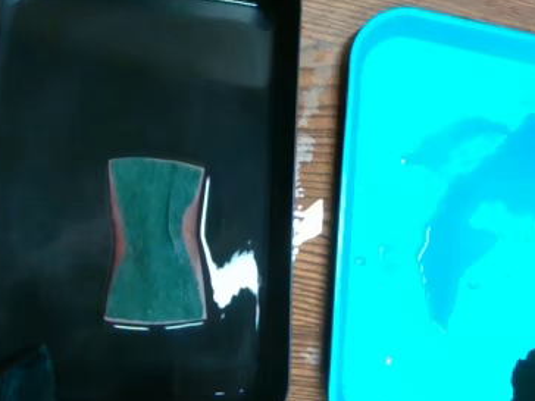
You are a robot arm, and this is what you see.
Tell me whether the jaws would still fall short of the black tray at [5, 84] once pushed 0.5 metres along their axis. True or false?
False.
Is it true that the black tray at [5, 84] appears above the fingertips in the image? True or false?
True.
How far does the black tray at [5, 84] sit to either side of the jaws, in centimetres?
16.6 centimetres left or so.
